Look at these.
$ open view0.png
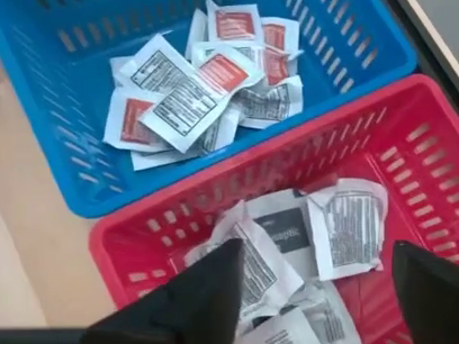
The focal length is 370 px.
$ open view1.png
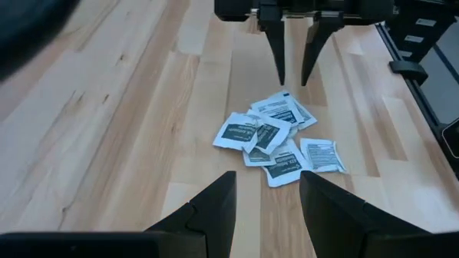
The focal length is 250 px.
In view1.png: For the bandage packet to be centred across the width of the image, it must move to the left.
